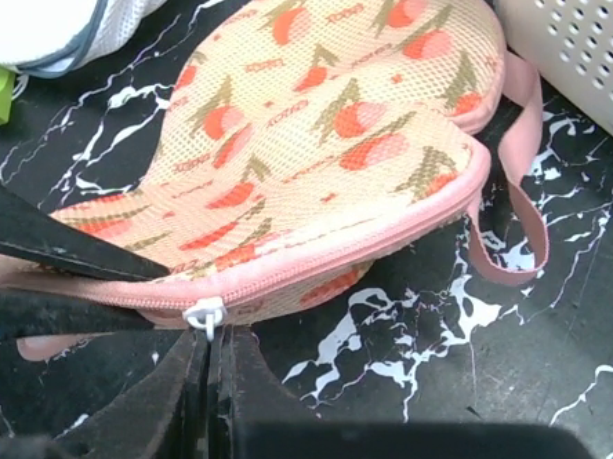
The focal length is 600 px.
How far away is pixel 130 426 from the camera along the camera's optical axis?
7.7cm

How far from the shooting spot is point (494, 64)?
280 millimetres

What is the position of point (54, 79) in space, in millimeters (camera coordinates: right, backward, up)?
(-178, -413, 106)

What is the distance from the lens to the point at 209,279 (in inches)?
5.31

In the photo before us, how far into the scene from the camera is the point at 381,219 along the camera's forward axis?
14.8 cm

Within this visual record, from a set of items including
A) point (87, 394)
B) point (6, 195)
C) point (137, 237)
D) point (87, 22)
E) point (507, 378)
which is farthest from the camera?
point (87, 22)

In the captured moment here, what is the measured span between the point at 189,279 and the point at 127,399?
1.90 inches

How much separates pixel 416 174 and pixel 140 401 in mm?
102

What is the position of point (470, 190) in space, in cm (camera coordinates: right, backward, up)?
(4.2, -16.1, 1.0)

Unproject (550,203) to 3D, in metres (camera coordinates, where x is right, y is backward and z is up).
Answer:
(0.121, -0.316, 0.013)

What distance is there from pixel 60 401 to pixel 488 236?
0.255 meters

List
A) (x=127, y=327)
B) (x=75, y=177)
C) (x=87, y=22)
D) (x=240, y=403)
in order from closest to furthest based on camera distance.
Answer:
(x=240, y=403) < (x=127, y=327) < (x=87, y=22) < (x=75, y=177)

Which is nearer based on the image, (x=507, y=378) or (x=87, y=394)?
(x=507, y=378)

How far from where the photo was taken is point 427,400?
11.59 inches

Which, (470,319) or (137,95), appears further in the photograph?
(137,95)

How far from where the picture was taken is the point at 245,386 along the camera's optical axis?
0.096 metres

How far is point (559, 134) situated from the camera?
327 millimetres

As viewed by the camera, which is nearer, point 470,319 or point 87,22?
point 470,319

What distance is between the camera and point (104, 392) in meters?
0.328

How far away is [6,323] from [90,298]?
0.023 metres

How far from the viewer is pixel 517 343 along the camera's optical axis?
29.5 centimetres

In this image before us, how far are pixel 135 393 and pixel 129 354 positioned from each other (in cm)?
25.4

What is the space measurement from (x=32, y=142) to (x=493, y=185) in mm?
297
